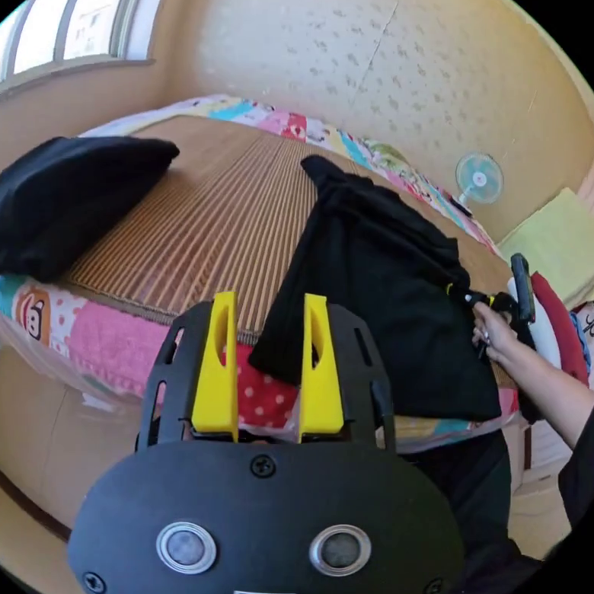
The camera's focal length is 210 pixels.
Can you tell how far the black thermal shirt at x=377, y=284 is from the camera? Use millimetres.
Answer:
377 millimetres
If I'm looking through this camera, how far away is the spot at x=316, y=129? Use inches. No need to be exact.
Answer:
47 inches
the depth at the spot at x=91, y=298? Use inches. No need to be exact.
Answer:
8 inches
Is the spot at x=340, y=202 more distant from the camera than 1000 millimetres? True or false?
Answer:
false
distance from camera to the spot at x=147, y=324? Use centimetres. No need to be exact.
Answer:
21 centimetres
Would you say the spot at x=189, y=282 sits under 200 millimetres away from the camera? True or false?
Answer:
false
